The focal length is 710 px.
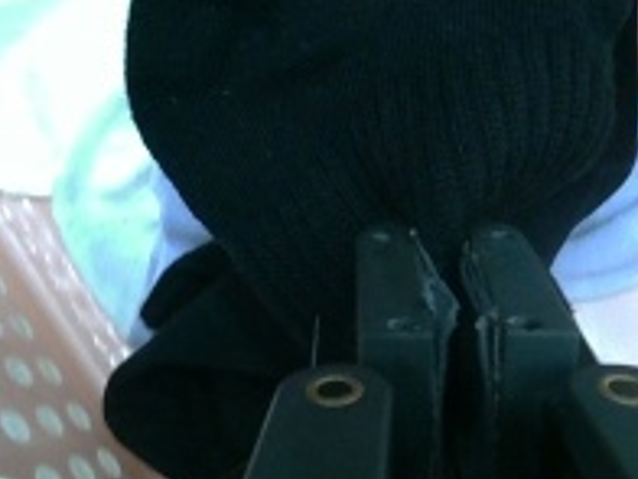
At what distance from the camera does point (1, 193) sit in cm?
23.0

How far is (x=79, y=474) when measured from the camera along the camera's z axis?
0.178 metres

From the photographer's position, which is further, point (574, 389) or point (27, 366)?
point (27, 366)

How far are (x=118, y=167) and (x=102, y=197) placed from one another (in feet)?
0.033

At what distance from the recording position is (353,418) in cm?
6.7

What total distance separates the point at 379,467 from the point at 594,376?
0.026 metres

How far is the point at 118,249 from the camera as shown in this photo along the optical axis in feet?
0.706

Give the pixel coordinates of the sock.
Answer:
(385, 89)

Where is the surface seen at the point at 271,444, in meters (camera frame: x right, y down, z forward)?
(-0.004, 0.018, 0.064)

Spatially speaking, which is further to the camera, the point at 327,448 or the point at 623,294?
the point at 623,294

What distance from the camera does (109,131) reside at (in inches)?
8.58

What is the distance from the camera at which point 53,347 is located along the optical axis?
0.699 feet

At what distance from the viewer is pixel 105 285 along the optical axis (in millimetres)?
214

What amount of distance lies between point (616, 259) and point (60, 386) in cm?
16.3

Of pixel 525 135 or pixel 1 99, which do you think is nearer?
pixel 525 135

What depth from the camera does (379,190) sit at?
12.9 cm

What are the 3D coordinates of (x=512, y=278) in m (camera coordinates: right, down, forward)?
(0.024, 0.005, 0.087)

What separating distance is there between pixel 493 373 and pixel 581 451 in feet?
0.051
